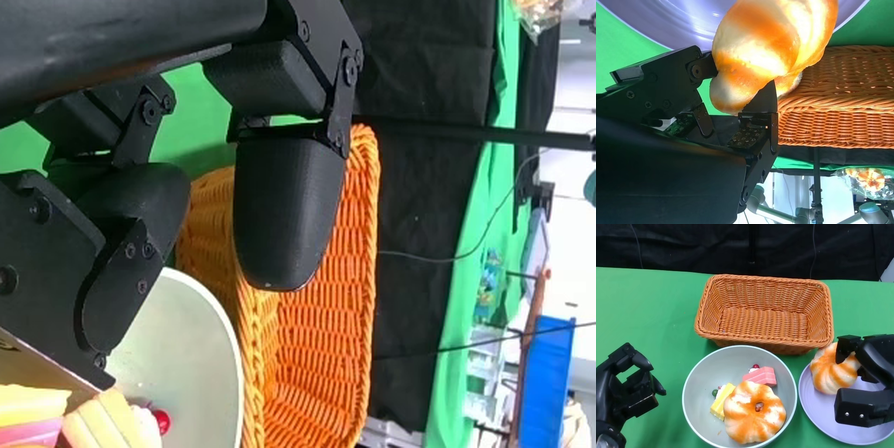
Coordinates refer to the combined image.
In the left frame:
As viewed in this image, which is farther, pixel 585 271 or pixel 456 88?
pixel 585 271

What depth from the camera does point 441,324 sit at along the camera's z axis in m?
1.01

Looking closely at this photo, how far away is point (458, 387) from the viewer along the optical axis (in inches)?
41.66

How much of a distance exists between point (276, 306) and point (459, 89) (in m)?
0.52

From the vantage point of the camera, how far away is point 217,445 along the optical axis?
0.31 metres

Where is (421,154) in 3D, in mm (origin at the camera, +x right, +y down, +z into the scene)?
(206, -116, 928)

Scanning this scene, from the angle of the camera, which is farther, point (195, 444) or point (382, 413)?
point (382, 413)

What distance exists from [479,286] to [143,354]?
0.85m

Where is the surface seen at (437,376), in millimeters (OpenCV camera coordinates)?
(253, 277, 1043)

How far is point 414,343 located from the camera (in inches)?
41.44

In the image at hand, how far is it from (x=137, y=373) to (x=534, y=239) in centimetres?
147.7

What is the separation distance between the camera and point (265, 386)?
1.669 feet

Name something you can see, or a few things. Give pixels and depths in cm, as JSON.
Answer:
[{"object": "basket", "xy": [312, 365], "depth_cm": 51.5}]

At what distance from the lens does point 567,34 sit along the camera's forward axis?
141.6 centimetres

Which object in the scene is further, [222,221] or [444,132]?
[444,132]

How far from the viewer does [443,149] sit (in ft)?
2.98

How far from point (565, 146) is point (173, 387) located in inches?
27.29

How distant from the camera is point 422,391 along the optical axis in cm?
107.4
